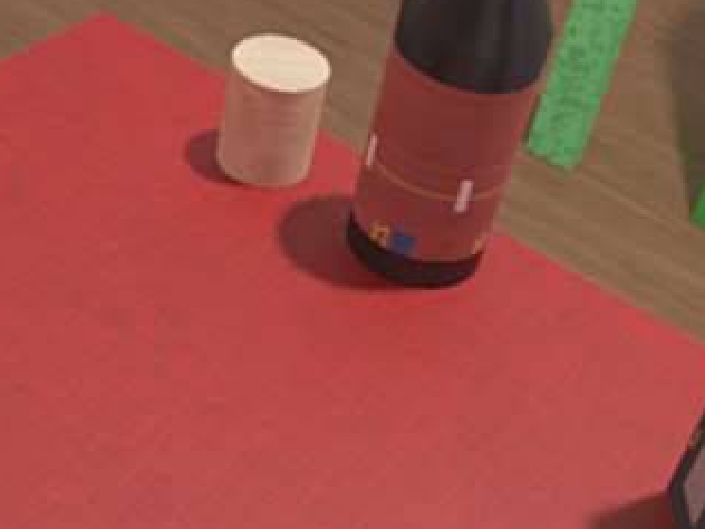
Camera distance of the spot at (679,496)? 19.8 inches.
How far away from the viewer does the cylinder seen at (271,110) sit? 22.9 inches.
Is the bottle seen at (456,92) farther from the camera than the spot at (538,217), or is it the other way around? The spot at (538,217).
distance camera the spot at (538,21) 20.2 inches.
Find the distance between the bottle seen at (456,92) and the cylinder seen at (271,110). 3.7 inches.
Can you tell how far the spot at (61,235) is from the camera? 22.1 inches.
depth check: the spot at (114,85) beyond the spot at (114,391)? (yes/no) Yes.
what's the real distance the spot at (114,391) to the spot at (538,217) 48.7 inches.
